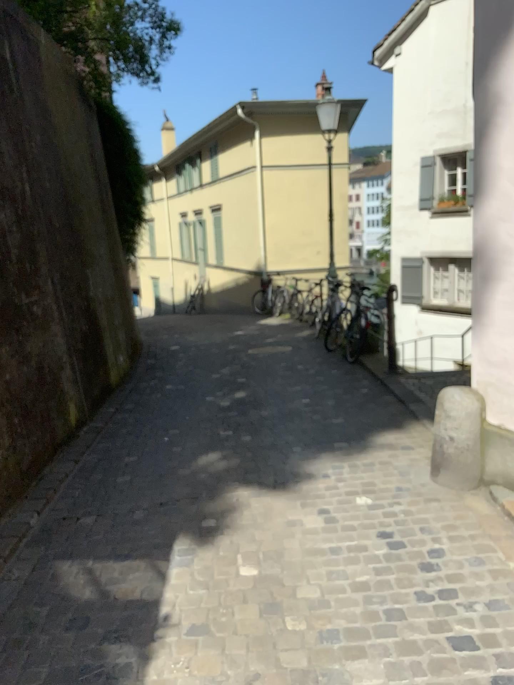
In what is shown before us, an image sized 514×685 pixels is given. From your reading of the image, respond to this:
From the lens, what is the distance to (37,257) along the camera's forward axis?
183 inches

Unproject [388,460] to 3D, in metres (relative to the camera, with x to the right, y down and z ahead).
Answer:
(0.85, 0.78, 3.78)

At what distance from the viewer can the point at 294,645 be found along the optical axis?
2096 mm

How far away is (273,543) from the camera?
2820 mm

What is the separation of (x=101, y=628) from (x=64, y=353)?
297 cm

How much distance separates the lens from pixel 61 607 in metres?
2.44

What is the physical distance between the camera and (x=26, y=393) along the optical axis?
3.84 meters

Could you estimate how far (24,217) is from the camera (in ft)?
14.4

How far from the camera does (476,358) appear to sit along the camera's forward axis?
3.22m

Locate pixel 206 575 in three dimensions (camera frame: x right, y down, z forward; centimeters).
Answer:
(-23, 105, 259)

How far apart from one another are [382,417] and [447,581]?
2.38m

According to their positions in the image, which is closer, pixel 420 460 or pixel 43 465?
pixel 420 460

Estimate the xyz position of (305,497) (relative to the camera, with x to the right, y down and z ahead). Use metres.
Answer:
(0.27, 0.90, 3.30)

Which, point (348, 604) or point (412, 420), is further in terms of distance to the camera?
point (412, 420)

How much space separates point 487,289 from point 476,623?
66.0 inches

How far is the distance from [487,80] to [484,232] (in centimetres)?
78

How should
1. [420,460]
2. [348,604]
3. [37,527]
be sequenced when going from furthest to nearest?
[420,460]
[37,527]
[348,604]

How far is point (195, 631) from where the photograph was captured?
87.1 inches

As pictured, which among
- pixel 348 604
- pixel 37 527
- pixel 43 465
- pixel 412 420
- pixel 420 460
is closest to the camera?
pixel 348 604

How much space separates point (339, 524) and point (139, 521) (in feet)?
3.61

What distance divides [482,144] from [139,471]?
292 cm

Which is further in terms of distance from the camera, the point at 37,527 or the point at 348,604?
the point at 37,527

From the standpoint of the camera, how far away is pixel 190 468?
3934mm
